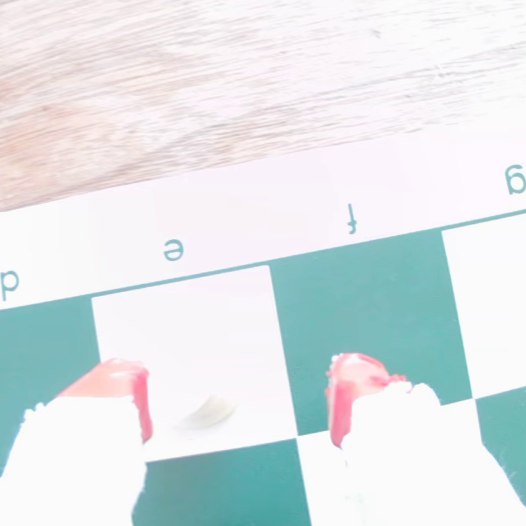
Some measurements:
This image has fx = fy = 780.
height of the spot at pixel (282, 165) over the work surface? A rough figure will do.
about 0.00 m
